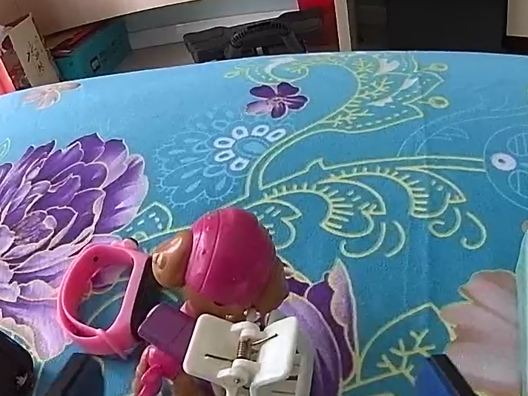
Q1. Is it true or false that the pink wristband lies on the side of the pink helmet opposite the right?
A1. true

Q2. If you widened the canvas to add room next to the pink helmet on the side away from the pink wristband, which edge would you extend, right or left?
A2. right

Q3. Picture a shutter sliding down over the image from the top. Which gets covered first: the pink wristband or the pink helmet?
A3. the pink helmet

